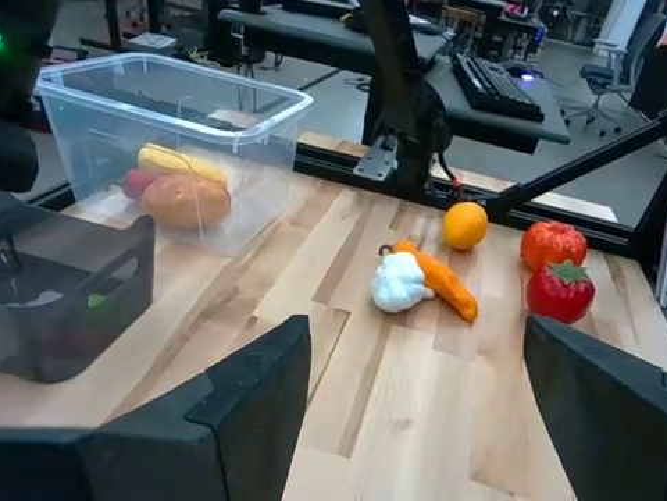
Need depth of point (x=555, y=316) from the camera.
It's about 17.8 in away.
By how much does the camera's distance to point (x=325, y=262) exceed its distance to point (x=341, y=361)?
It's 4.8 in deeper.
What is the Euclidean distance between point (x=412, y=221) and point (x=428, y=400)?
They're about 12.1 in apart.
